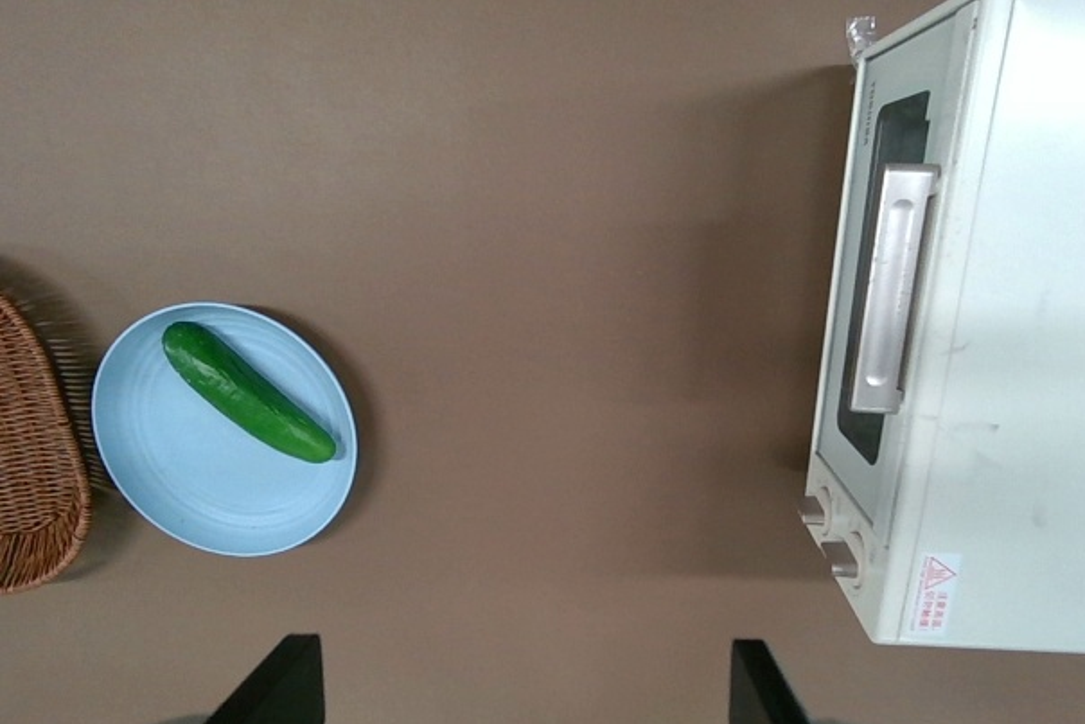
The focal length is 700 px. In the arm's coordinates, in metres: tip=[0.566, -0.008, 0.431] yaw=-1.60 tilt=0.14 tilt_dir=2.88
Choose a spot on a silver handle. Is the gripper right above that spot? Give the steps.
Silver handle: at (908, 184)
Spot straight below the gripper: (590, 326)
Gap right in the picture ≈ 0.170 m
Gap up in the picture ≈ 0.103 m
Picture right, in the arm's axes = (cos(yaw), sin(yaw)) = (cos(-1.60), sin(-1.60)) = (-0.029, -1.000)
Picture up, in the arm's axes = (-sin(yaw), cos(yaw)) = (1.000, -0.029)
Move = gap right * picture right + gap up * picture up = 0.170 * (-0.029, -1.000) + 0.103 * (1.000, -0.029) = (0.098, -0.173) m
New position = tip + move = (0.566, -0.008) + (0.098, -0.173) = (0.664, -0.181) m
Length of the move = sqrt(0.098^2 + (-0.173)^2) = 0.199 m
Lined up (within 0.02 m)? 0.199 >= 0.02, so no
